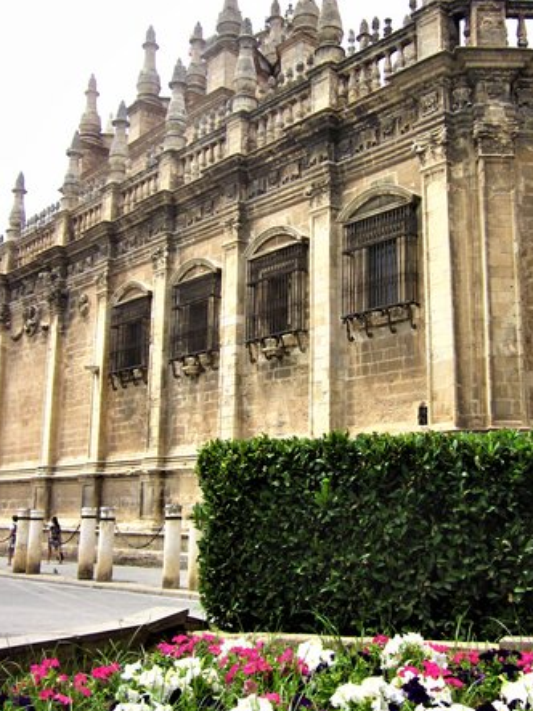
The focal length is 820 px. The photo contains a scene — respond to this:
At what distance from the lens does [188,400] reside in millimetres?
17974

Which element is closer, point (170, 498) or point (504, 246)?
point (504, 246)

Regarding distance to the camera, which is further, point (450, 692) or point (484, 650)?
point (484, 650)

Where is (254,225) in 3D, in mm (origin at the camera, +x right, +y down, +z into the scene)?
(-246, -2690, 16818)

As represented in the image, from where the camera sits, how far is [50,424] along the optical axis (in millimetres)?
22861

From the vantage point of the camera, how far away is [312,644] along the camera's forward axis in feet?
14.8

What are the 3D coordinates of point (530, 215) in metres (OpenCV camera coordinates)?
(4.11, -2.17, 12.46)

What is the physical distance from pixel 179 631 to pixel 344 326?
895cm

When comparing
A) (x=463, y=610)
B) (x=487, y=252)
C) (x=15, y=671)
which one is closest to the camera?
(x=15, y=671)

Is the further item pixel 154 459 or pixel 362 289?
pixel 154 459

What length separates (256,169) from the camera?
663 inches

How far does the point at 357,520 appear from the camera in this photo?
244 inches

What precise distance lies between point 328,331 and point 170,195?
660 centimetres

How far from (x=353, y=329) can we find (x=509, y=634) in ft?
29.3

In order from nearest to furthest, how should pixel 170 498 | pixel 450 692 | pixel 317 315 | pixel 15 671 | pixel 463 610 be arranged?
pixel 450 692, pixel 15 671, pixel 463 610, pixel 317 315, pixel 170 498

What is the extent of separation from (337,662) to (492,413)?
7863 mm

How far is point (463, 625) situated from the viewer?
5787 millimetres

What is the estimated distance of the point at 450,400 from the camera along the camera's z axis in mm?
12020

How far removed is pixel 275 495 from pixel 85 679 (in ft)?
8.49

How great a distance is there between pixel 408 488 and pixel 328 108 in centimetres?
1025

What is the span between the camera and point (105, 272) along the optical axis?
21.4 meters

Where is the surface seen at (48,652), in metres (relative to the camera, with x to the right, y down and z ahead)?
(-1.24, 1.69, 4.80)

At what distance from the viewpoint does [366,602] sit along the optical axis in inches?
237
